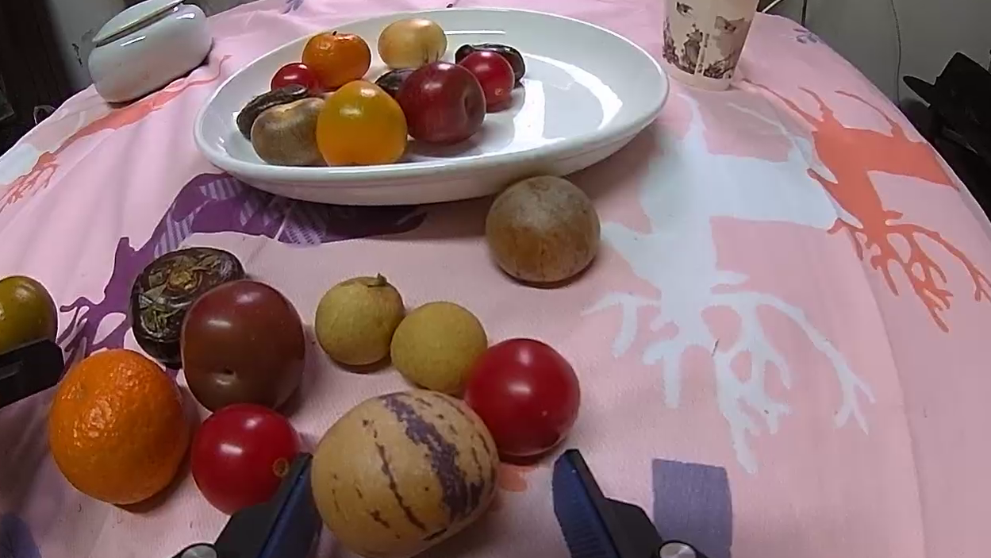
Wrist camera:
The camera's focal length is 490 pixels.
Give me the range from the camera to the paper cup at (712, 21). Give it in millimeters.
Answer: 220 millimeters
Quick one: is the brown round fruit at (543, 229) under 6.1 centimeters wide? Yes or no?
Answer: yes
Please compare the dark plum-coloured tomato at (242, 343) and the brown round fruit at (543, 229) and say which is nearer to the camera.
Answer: the dark plum-coloured tomato
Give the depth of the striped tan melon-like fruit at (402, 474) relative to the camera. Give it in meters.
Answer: 0.088 meters
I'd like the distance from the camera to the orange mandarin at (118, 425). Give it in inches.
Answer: 4.2 inches
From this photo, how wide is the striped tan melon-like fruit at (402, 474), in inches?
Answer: 1.5 inches
